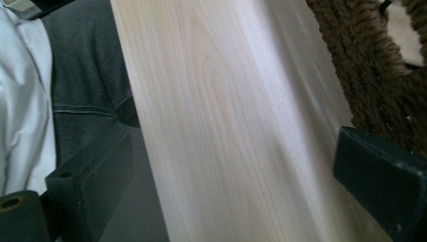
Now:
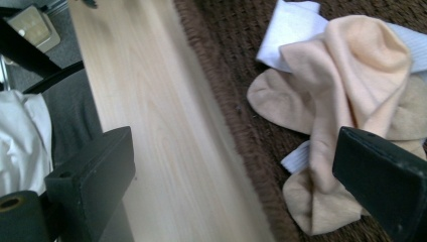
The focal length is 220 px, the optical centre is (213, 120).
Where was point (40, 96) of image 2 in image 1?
[39, 20]
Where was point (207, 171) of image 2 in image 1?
[278, 123]
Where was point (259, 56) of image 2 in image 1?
out of view
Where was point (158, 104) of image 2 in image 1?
[207, 23]
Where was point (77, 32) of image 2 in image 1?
out of view
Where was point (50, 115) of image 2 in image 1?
[51, 44]
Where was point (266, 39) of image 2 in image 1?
out of view
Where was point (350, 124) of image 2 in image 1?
out of view
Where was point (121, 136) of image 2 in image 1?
on the gripper
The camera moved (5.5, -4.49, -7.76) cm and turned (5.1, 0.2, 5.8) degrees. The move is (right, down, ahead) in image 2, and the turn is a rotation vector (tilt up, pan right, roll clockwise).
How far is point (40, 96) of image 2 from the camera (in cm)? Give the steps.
Match in image 1: (39, 20)
Lens distortion: small
With the camera's turn undone = (39, 20) rotated by (-5.1, -0.2, -5.8) degrees = (35, 60)
Parallax in y = 60 − 96 = -36 px
Pixels from centre = 60 − 120 = -60 px
Depth = (focal length × move down − pixels from centre × move ahead) / parallax = (220 × (-4.49) − (-60) × (-7.76)) / (-36) = (-987.8 − 465.6) / (-36) = -1453.4 / (-36) = 40.4 cm
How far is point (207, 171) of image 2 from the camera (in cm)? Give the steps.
Match in image 1: (278, 123)
Lens distortion: small
With the camera's turn undone = (278, 123) rotated by (-5.1, -0.2, -5.8) degrees = (278, 136)
Parallax in x = 278 − 207 = 71 px
Pixels from centre = 278 − 213 = 65 px
Depth = (focal length × move right − pixels from centre × move ahead) / parallax = (220 × 5.5 − 65 × (-7.76)) / 71 = (1210 − (-504.4)) / 71 = 1714.4 / 71 = 24.1 cm
